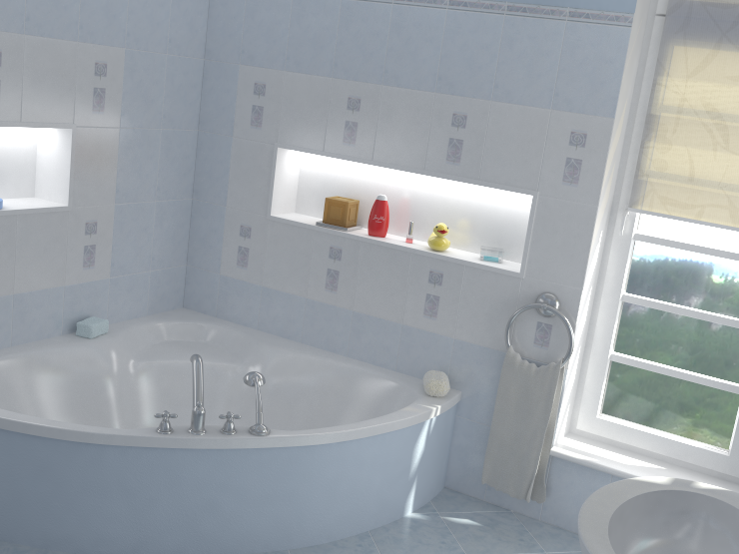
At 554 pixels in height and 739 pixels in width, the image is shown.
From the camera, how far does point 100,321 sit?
388 cm

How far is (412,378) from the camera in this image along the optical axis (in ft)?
12.6

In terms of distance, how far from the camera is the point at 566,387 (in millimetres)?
3563

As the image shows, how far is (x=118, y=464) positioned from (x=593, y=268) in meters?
1.93

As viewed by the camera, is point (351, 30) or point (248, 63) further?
point (248, 63)

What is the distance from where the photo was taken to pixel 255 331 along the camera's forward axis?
423 centimetres

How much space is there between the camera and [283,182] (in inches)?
164

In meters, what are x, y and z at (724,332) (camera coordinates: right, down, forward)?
(1.38, 0.22, 3.39)

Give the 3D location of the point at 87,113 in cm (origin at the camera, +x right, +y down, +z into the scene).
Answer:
(-115, -67, 369)

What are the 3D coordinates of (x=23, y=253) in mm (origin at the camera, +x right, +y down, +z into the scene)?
(-1366, -94, 3564)

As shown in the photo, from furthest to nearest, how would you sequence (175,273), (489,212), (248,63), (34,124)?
(175,273) > (248,63) > (489,212) > (34,124)

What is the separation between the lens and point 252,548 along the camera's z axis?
124 inches

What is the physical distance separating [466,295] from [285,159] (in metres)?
1.11

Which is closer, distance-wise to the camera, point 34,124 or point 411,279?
point 34,124

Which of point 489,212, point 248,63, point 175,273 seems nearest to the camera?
point 489,212

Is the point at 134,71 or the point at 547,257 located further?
the point at 134,71

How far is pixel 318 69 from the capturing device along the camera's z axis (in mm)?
3916

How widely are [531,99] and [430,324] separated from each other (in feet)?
3.40

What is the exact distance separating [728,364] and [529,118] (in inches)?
48.8

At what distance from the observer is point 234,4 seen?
13.4 feet

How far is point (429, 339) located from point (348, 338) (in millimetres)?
413

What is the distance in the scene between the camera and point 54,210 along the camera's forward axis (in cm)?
364

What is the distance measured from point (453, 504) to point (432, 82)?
1.77 metres
